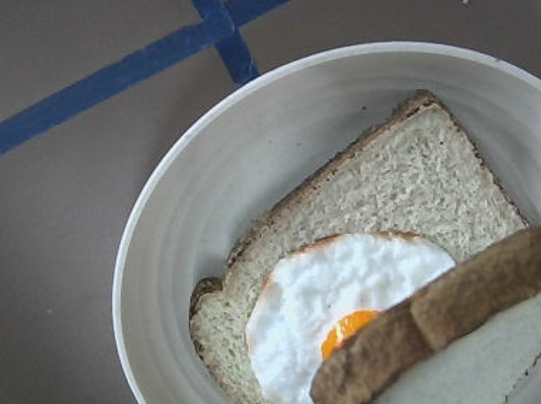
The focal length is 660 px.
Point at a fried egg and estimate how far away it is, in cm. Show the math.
Pixel: (335, 284)
Edges: (257, 377), (395, 232)
Apparent span = √((395 − 257)² + (377 − 232)²) = 200 px
Real span ≈ 7.8 cm
Distance from the camera = focal length × real span ÷ apparent span = 660 × 7.8 ÷ 200 = 25.7 cm
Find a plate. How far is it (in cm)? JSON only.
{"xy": [281, 125], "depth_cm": 22.8}
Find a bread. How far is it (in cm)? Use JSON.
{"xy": [436, 365], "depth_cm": 15.3}
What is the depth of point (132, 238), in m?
0.227
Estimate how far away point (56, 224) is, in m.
0.253
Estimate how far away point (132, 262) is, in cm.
23.4
